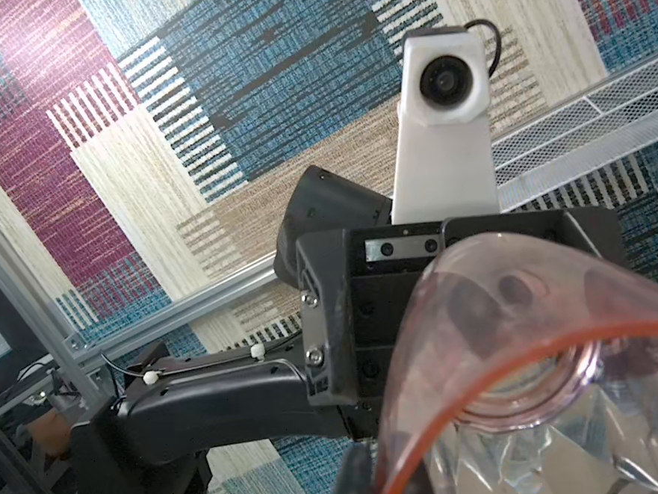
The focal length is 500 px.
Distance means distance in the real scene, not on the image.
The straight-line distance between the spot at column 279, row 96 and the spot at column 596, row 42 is 38.9 cm.
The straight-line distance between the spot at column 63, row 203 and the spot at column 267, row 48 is 38.6 cm.
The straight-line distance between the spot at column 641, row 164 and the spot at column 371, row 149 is 33.6 cm.
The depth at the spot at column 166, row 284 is 79.8 cm.
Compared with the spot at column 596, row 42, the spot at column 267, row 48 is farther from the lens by 8.9 cm.
